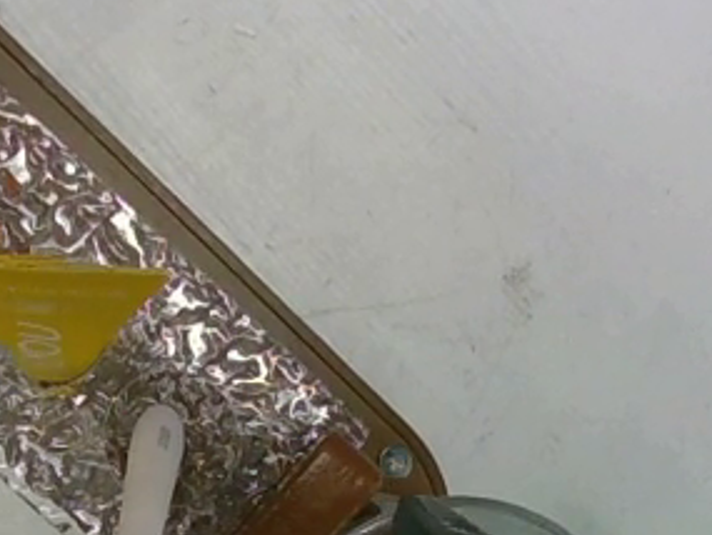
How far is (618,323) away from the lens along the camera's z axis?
0.38 metres

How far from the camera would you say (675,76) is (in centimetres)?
39.0

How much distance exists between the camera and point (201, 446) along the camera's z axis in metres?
0.25

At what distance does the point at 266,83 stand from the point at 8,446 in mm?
172

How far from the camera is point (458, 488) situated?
0.36 meters

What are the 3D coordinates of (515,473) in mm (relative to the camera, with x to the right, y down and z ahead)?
(57, 75, 364)

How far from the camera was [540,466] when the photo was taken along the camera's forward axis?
366 mm

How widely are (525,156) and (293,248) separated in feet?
0.30

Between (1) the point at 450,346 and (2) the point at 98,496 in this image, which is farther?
(1) the point at 450,346

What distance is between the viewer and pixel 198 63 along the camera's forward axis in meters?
0.36

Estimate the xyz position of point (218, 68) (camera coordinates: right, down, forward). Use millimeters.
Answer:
(-50, -70, 357)

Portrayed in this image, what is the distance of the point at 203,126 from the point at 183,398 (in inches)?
5.29

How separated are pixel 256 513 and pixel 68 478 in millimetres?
49

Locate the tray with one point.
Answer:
(373, 421)

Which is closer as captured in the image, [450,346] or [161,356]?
[161,356]

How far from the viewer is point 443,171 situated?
0.37m

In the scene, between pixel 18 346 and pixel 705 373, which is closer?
pixel 18 346

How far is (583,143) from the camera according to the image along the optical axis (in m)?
0.38
